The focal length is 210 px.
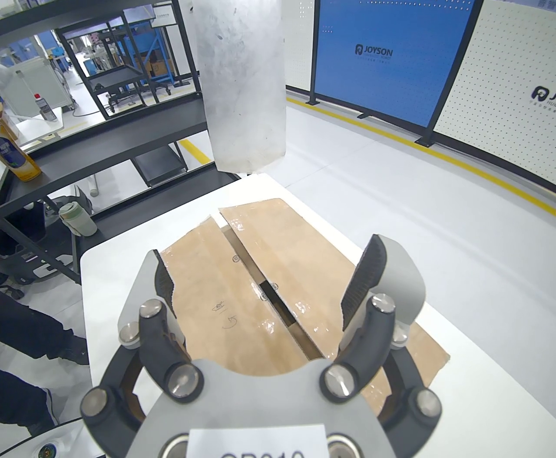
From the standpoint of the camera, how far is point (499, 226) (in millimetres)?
1221

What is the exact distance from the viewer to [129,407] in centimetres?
6.5

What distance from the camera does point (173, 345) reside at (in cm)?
7.1

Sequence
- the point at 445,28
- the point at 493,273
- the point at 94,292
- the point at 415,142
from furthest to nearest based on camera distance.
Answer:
1. the point at 415,142
2. the point at 445,28
3. the point at 493,273
4. the point at 94,292

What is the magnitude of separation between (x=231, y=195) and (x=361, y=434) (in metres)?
0.628

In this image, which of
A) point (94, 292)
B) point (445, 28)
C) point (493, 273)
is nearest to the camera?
point (94, 292)

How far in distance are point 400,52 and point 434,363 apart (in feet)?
7.943

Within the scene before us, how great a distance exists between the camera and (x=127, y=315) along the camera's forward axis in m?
0.083

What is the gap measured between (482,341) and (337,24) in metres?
2.768

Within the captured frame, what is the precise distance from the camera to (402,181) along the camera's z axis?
1550 mm

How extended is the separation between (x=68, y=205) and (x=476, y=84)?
2.549 meters

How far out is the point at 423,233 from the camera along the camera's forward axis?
1.232 meters

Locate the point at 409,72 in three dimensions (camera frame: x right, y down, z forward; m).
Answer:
(1.203, -1.381, 1.691)

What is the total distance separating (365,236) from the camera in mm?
1250

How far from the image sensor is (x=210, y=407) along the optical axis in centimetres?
5.1

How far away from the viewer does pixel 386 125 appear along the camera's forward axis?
7.083ft

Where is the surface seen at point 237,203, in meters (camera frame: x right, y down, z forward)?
(-0.099, -0.075, 0.613)

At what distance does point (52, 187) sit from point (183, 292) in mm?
548

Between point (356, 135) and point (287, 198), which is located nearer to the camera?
point (287, 198)

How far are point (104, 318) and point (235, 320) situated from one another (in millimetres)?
369

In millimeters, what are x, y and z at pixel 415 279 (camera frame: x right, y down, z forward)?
(55, 19, 79)

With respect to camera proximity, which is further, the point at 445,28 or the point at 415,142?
the point at 415,142

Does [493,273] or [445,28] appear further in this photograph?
[445,28]
